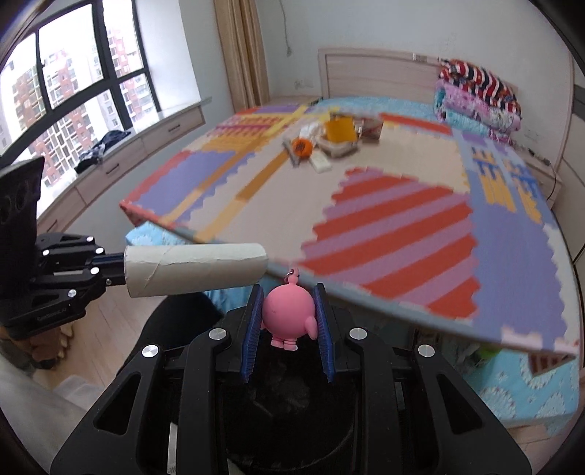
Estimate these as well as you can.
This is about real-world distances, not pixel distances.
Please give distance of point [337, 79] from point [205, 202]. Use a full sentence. The direct distance between point [337, 79] and point [205, 202] works out to 201.0 cm.
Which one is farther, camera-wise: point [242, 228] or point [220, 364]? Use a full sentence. Of point [242, 228] and point [220, 364], the more remote from the camera is point [242, 228].
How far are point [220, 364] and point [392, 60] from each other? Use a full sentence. The distance of point [220, 364] from point [392, 60] is about 210.8 cm.
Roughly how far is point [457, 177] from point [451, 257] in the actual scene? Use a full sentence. The actual distance between point [457, 177] and point [451, 257] is close to 16.4 cm.
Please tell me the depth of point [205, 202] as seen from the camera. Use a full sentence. Relative to the camera, point [205, 202] sits at a depth of 30.2 cm.
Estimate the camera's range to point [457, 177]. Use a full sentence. Point [457, 177] has a depth from the camera of 26.1 cm.
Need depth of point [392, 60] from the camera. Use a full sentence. The distance between the lens and point [392, 60] is 126.4 cm.
